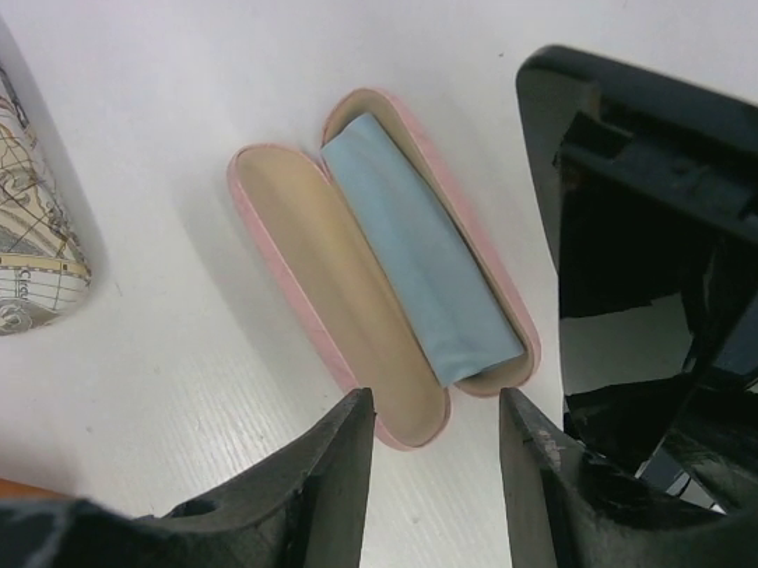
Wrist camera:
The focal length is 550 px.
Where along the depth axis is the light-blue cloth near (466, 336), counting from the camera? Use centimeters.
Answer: About 27.2 cm
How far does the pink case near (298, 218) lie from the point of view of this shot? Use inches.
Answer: About 10.1 in
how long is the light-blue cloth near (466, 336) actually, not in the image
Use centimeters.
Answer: About 13.6 cm
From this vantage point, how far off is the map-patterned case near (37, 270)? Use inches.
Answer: About 9.3 in
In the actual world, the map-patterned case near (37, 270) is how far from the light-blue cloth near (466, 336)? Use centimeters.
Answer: About 19.5 cm
